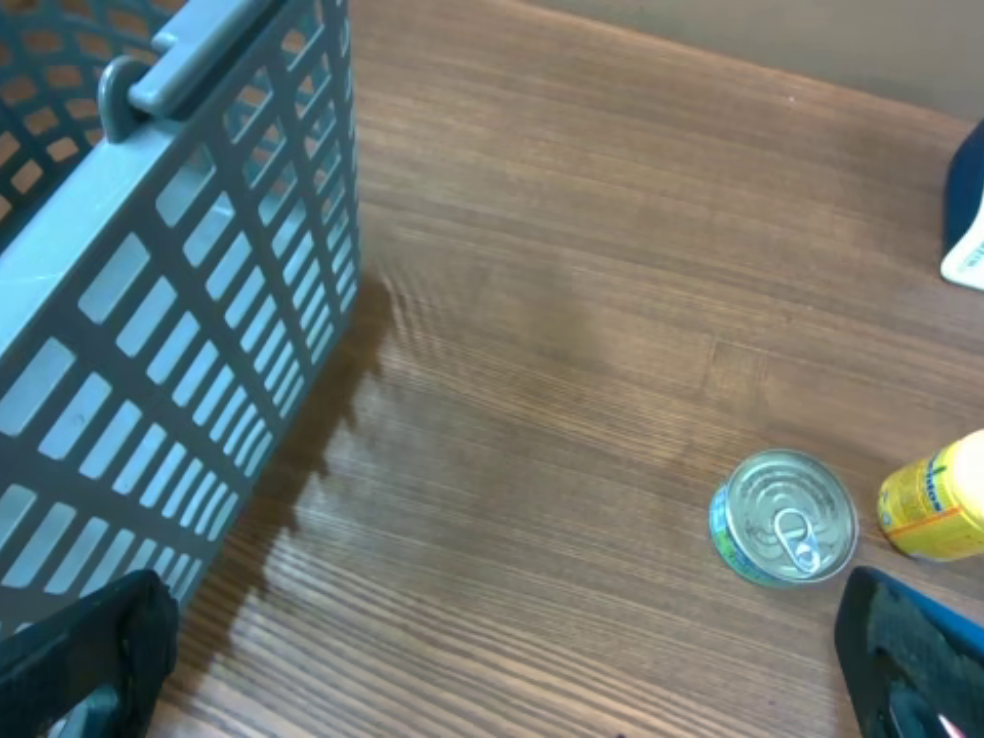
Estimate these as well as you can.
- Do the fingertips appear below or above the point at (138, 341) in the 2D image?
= below
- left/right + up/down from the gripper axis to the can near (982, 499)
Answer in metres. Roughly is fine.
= right: 0.23, then down: 0.13
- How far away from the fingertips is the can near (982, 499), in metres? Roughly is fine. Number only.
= 0.33
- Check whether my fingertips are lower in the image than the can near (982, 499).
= yes
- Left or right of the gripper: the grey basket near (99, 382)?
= left
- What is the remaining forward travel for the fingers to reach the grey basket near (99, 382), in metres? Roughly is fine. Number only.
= 0.10
